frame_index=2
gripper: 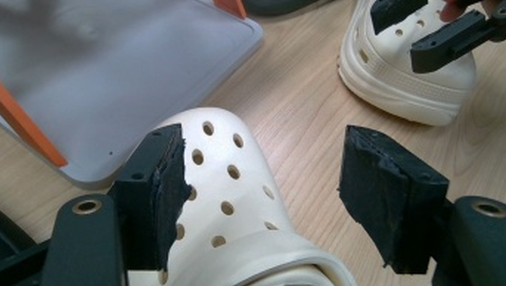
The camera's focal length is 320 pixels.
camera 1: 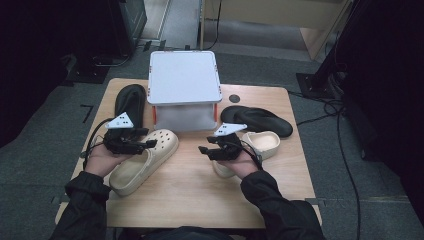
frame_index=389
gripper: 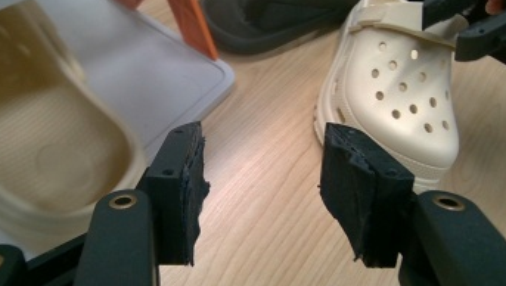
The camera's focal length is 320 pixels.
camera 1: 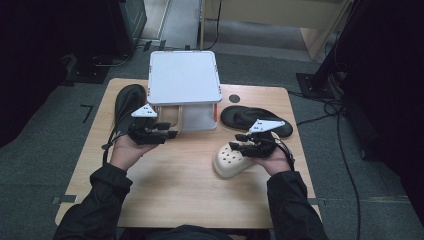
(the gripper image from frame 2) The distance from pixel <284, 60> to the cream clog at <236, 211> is 22.1 centimetres.
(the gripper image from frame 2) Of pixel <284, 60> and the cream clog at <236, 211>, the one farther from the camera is pixel <284, 60>.
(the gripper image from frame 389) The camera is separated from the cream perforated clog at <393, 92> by 26.4 centimetres.
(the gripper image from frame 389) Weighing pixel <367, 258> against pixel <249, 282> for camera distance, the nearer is pixel <367, 258>.
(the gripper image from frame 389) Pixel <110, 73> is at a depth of 27.5 centimetres.
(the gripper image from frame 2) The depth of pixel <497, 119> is 33.7 centimetres.
